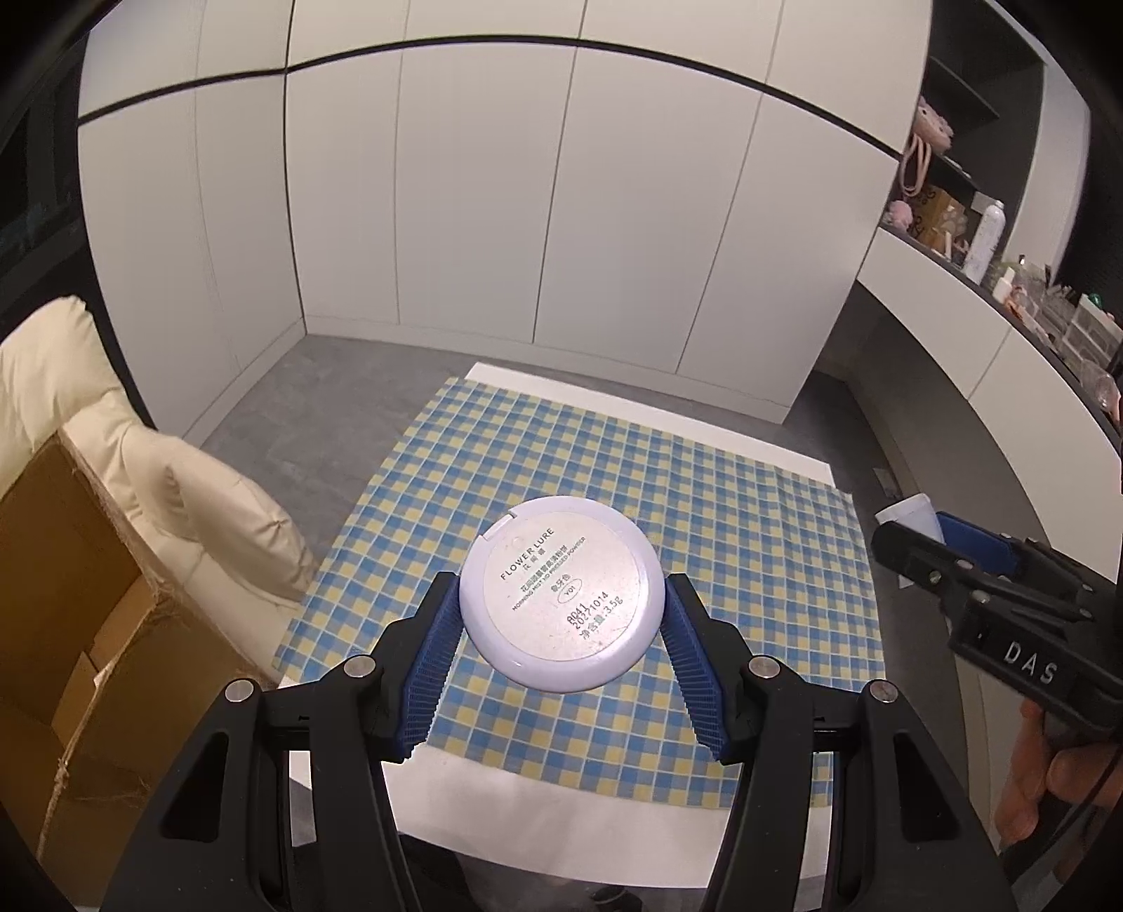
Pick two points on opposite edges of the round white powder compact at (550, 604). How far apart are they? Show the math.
Real size: about 5.5 cm
Opposite edges: (486, 659), (640, 529)
Size in the image = sqrt((640 - 486)^2 + (659 - 529)^2) = 202 px
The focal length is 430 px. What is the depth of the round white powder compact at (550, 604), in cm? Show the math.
Depth = focal length * real size / size in the image = 430 * 5.5 / 202 = 11.7 cm
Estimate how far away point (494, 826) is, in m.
0.229
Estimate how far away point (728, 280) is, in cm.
106.4
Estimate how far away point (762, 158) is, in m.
0.786
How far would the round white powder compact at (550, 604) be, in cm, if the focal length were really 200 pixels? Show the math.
Depth = focal length * real size / size in the image = 200 * 5.5 / 202 = 5.4 cm
